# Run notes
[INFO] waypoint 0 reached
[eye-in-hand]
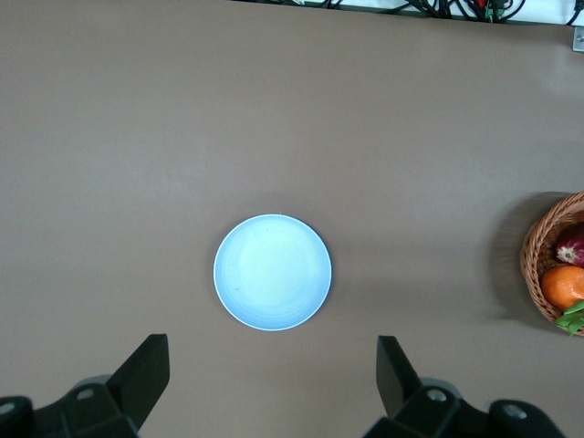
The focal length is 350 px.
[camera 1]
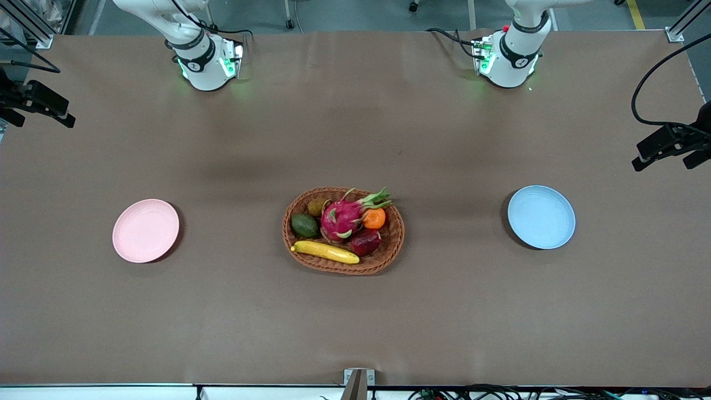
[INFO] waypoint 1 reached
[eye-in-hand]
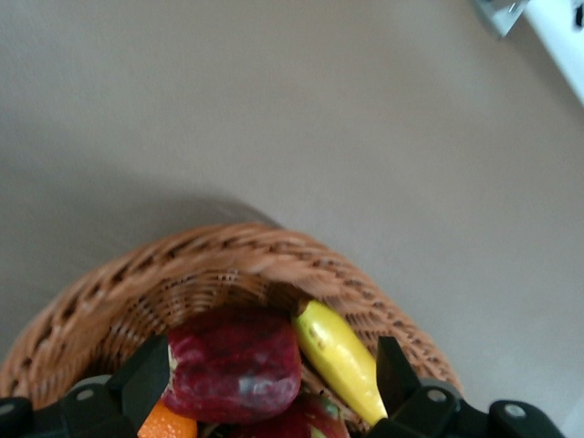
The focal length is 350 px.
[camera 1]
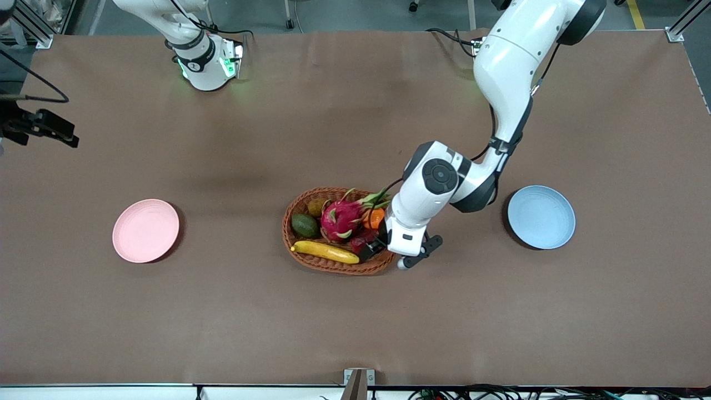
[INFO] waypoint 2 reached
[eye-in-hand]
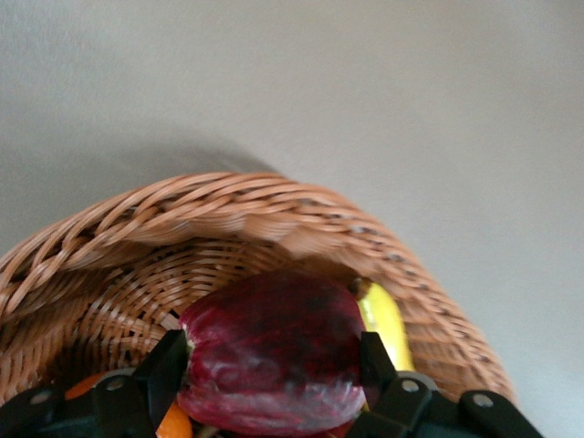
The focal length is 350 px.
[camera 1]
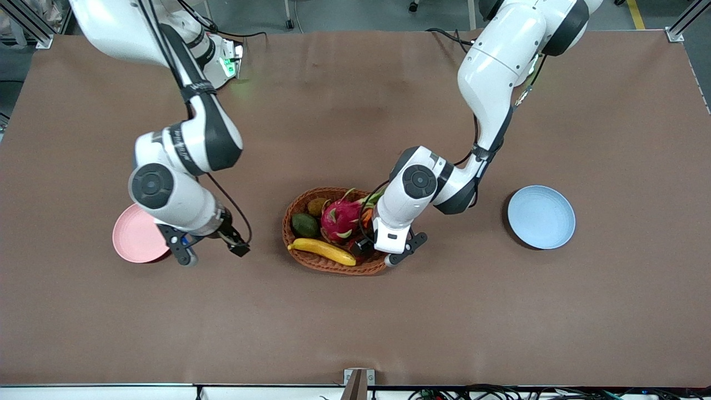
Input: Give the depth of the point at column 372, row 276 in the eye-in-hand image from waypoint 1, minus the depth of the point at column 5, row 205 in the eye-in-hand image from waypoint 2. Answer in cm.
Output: 12.7 centimetres.
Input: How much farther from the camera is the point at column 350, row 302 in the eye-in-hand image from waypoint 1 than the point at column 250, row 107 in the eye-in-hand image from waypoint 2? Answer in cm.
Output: 3.3 centimetres.
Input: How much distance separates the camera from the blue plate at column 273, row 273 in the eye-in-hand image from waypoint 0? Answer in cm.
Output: Around 61.0 centimetres.
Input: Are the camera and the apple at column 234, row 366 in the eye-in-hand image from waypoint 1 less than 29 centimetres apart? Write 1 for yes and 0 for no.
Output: 1
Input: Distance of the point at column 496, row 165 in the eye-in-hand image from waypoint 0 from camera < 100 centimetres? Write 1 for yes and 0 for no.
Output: 1
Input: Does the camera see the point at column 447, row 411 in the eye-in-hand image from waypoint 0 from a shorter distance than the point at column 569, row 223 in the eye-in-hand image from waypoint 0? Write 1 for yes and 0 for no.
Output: 1
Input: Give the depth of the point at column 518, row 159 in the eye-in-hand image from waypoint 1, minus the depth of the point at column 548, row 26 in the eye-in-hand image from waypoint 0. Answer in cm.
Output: -28.5 centimetres.
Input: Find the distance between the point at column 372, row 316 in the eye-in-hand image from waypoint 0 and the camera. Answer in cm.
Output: Around 62.8 centimetres.
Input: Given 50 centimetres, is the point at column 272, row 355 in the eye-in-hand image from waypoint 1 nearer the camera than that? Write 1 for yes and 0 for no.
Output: 1
